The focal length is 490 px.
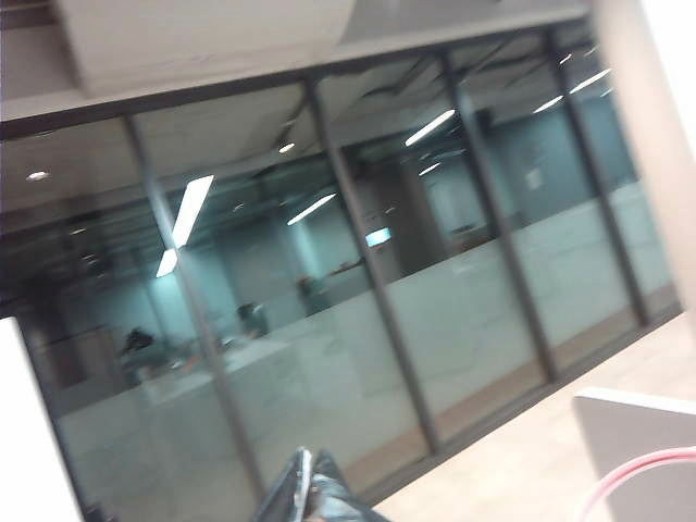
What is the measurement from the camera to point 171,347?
2825mm

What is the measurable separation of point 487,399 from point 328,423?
43.58 inches

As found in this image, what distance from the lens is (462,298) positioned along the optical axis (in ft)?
10.85

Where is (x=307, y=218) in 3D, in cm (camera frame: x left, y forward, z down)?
(31.0, 324.6, -27.3)

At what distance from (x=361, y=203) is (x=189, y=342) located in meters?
1.36

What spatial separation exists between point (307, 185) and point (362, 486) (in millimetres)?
1889

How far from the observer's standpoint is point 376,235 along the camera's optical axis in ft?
10.64

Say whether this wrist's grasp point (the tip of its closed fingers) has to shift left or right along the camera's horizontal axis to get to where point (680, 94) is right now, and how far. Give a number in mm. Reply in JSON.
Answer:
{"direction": "right", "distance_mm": 1218}

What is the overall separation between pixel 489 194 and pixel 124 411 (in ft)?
8.75

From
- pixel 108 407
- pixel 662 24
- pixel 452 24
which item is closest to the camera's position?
pixel 662 24

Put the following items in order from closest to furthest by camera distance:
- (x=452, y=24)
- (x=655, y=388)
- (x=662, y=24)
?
(x=662, y=24) < (x=655, y=388) < (x=452, y=24)

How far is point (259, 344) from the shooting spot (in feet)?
9.16

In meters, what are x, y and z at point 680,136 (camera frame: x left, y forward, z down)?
(-1.239, 1.887, -0.468)

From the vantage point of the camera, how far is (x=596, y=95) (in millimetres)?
4032

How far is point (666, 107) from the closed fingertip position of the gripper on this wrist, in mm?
2271

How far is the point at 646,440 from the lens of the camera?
2.407ft

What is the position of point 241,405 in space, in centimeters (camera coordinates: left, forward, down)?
(61.2, 270.1, 79.3)

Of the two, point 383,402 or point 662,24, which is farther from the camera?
point 383,402

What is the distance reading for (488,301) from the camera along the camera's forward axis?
3375mm

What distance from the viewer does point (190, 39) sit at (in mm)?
2320

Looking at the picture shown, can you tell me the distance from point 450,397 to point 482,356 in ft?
1.18

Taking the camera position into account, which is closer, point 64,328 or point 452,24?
point 64,328

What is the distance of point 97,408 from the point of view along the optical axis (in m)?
2.45

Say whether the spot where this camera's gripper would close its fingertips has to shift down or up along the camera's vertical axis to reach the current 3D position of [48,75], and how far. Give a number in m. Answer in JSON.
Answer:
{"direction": "up", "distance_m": 0.900}

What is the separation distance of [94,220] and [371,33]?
6.690 feet

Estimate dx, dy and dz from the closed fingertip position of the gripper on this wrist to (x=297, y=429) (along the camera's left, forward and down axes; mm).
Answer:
(310, 2685, 914)

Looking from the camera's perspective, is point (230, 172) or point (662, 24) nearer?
point (662, 24)
